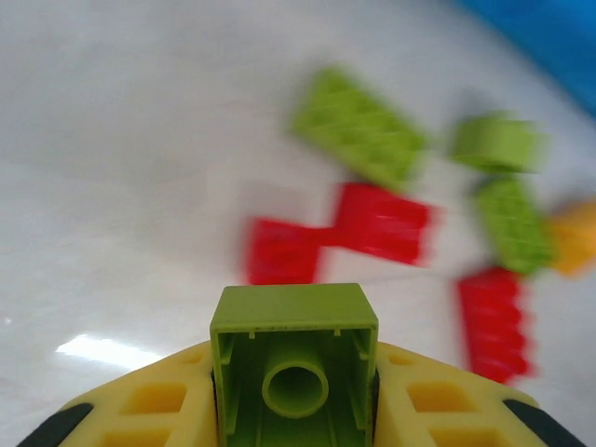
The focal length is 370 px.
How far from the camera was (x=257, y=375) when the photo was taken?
0.275 feet

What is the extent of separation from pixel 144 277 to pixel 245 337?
0.093m

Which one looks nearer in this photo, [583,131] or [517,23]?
[517,23]

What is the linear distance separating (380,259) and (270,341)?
108 mm

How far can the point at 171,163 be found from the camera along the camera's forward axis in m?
0.157

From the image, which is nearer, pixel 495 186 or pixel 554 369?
pixel 495 186

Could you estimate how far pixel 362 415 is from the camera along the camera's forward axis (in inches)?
2.98

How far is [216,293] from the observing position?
0.169m

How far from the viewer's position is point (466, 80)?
0.199m

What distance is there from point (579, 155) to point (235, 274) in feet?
0.754

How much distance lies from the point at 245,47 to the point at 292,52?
0.022 m

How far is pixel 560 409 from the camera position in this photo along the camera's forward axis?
252 millimetres

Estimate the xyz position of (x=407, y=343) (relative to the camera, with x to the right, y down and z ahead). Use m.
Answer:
(0.065, 0.067, 0.206)

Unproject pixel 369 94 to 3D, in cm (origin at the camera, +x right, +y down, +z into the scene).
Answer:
(3.4, -5.8, 16.2)

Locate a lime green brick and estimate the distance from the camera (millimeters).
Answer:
(293, 340), 80 millimeters

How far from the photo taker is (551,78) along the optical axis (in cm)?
19.3

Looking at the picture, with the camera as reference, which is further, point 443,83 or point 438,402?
point 443,83

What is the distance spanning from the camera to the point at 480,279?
8.07 inches
